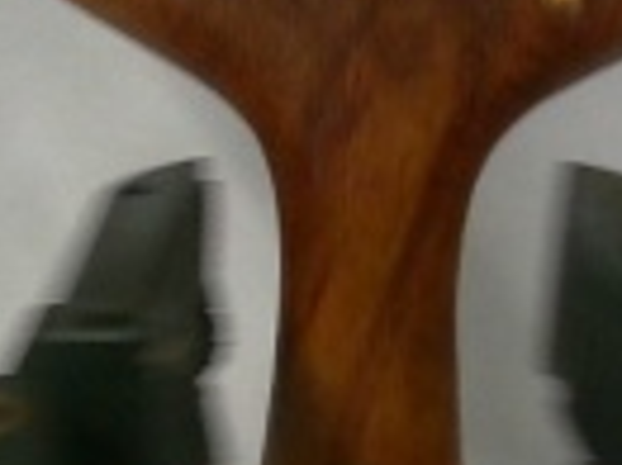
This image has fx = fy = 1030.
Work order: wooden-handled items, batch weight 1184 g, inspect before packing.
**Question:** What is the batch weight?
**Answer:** 1184 g

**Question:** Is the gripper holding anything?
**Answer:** No, its jaws are open with gaps on both sides

**Question:** what is distance between the spot at pixel (254, 244) and the handle at pixel (367, 339)
[centimetres] Digits only.
**Answer:** 14.1

**Question:** Along the viewing direction, how far away is the spot at pixel (334, 277), in centimetres? Digits only.
**Answer:** 8.3

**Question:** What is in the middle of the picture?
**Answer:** A brown wooden handle, or something like one

**Question:** Which is closest to the camera between the handle at pixel (367, 339) and the spot at pixel (600, 130)?
**Answer:** handle at pixel (367, 339)

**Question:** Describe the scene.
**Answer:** A glossy brown wooden piece, narrow in the middle and flaring out at the top, stands out against a plain pale grey background. Dark, blurry gripper jaws are visible on its left and right.

**Question:** Note to self: check how much farther the spot at pixel (64, 168) is from the camera than the spot at pixel (220, 2). [centimetres] Digits only.
**Answer:** 15.0

